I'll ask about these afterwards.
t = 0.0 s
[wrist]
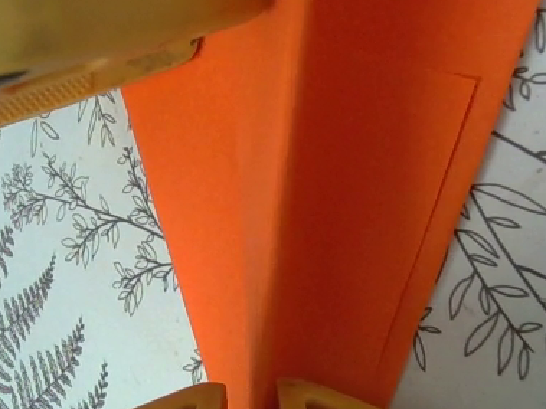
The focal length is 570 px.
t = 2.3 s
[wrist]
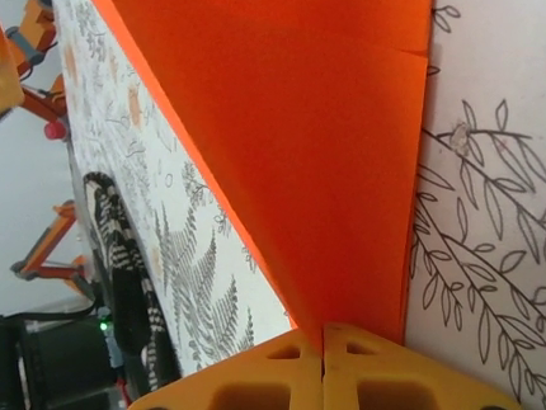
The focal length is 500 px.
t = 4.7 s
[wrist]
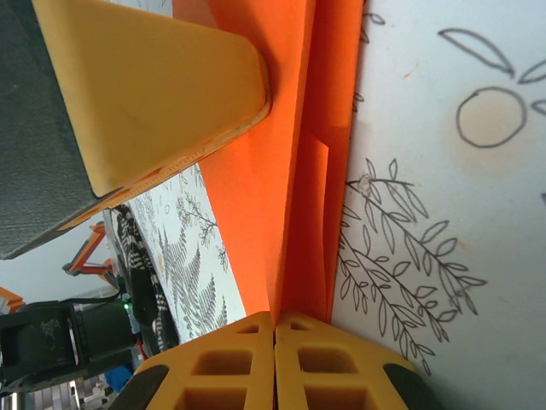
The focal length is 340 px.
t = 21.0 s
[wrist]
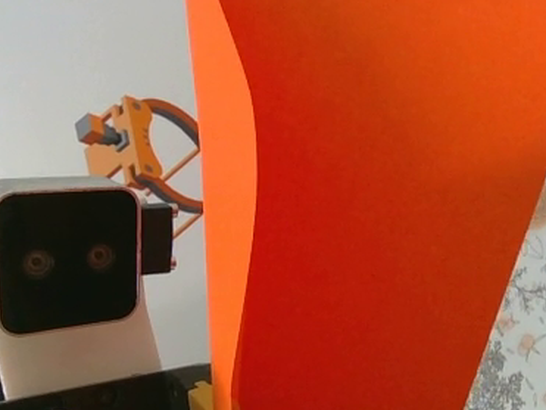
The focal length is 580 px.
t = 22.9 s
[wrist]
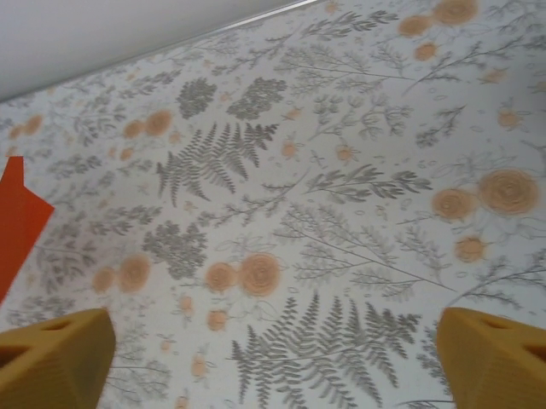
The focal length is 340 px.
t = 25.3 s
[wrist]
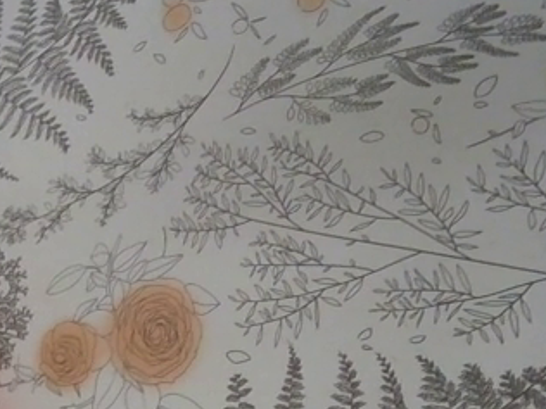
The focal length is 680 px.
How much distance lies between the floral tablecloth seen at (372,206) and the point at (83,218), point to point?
They're about 120 millimetres apart.

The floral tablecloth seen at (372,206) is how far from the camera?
Somewhere near 234 millimetres.

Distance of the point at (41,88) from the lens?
It's roughly 305 millimetres from the lens.

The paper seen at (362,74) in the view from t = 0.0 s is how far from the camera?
About 76 millimetres from the camera.

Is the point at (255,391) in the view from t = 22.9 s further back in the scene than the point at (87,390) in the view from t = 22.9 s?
yes

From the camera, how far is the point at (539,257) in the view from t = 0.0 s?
Around 72 millimetres.

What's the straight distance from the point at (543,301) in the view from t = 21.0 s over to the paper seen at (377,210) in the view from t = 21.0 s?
342 millimetres

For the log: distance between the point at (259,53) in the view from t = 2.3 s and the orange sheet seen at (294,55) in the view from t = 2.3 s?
Looks like 5 millimetres.

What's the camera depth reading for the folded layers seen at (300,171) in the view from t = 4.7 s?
About 77 millimetres.

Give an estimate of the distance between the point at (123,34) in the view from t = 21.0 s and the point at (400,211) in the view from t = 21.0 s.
Looks like 600 millimetres.

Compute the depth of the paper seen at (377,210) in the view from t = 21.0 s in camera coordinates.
I'd say 111 millimetres.

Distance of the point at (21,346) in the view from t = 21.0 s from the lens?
About 162 millimetres.

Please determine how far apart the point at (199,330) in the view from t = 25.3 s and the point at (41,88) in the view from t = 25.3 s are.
The distance is about 137 millimetres.

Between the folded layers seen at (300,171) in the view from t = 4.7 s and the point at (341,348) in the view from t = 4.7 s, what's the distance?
Best guess: 40 millimetres.

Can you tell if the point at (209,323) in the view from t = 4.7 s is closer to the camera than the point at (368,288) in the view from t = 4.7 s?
no

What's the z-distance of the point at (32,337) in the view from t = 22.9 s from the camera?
74 millimetres from the camera.

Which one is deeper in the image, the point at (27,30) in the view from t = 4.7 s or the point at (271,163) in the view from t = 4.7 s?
That's the point at (271,163) in the view from t = 4.7 s.

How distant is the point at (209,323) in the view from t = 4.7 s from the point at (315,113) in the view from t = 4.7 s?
That's roughly 145 millimetres.

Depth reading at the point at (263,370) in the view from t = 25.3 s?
About 233 millimetres from the camera.

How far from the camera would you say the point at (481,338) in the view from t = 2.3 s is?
Its depth is about 69 millimetres.

